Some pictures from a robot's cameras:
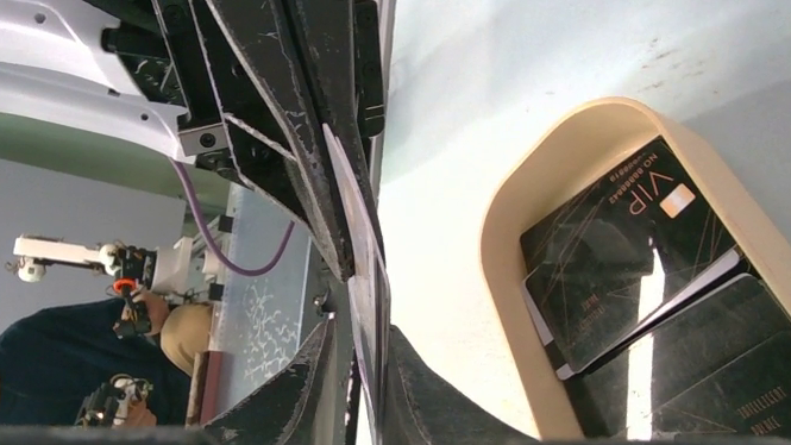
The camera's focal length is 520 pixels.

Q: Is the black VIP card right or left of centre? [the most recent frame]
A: Right.
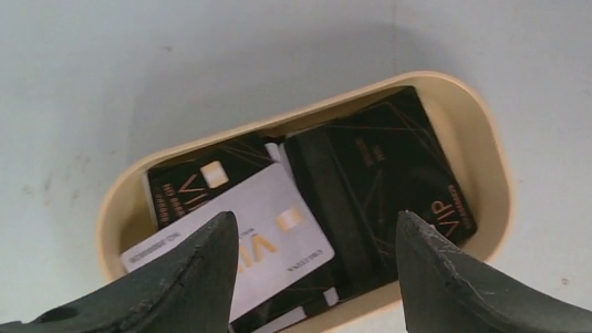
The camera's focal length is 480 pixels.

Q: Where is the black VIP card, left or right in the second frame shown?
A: Left.
